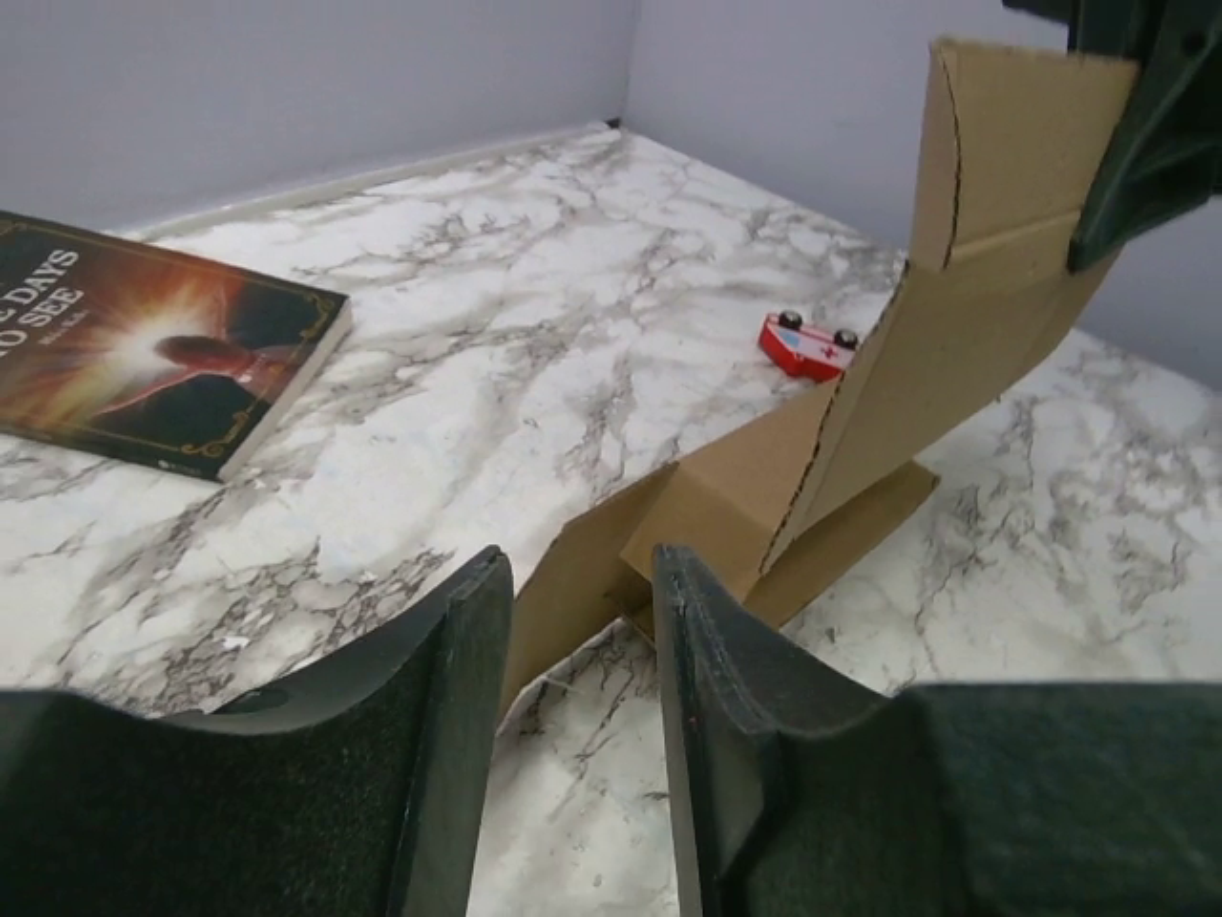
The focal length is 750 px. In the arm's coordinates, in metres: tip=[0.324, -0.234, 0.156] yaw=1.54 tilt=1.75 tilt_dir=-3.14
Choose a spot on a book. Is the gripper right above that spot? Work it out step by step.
Book: pixel (146, 354)
Spot straight below the gripper: (520, 869)
Error right in the image ≈ -0.215 m
Error up in the image ≈ 0.226 m
Image right, in the arm's axes = (cos(yaw), sin(yaw)) = (cos(1.54), sin(1.54)) = (0.031, 1.000)
Image up, in the arm's axes = (-sin(yaw), cos(yaw)) = (-1.000, 0.031)
Move = error right * image right + error up * image up = -0.215 * (0.031, 1.000) + 0.226 * (-1.000, 0.031) = (-0.233, -0.208) m
New position = tip + move = (0.324, -0.234) + (-0.233, -0.208) = (0.091, -0.442) m
Length of the move = sqrt((-0.233)^2 + (-0.208)^2) = 0.312 m
Lined up (within 0.02 m)? 0.312 >= 0.02, so no
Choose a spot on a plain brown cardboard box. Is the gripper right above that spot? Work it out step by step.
Plain brown cardboard box: pixel (990, 209)
Spot straight below the gripper: (520, 869)
Error right in the image ≈ 0.101 m
Error up in the image ≈ 0.095 m
Image right, in the arm's axes = (cos(yaw), sin(yaw)) = (cos(1.54), sin(1.54)) = (0.031, 1.000)
Image up, in the arm's axes = (-sin(yaw), cos(yaw)) = (-1.000, 0.031)
Move = error right * image right + error up * image up = 0.101 * (0.031, 1.000) + 0.095 * (-1.000, 0.031) = (-0.092, 0.104) m
New position = tip + move = (0.324, -0.234) + (-0.092, 0.104) = (0.232, -0.130) m
Length of the move = sqrt((-0.092)^2 + 0.104^2) = 0.139 m
Lined up (within 0.02 m)? 0.139 >= 0.02, so no
